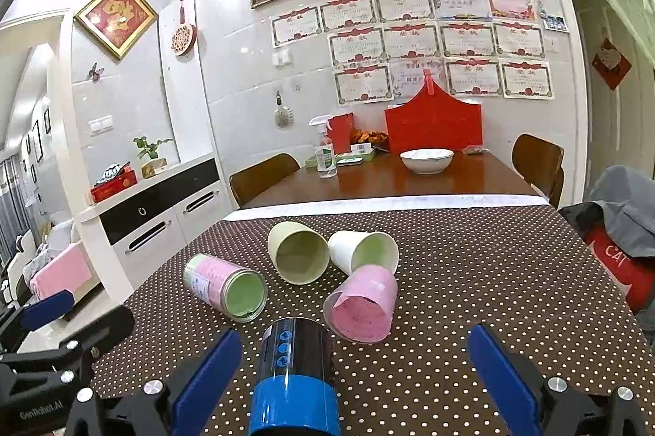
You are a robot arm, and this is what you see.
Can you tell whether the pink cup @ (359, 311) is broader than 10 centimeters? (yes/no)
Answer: No
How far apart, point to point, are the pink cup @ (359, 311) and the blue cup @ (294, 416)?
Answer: ~14 centimeters
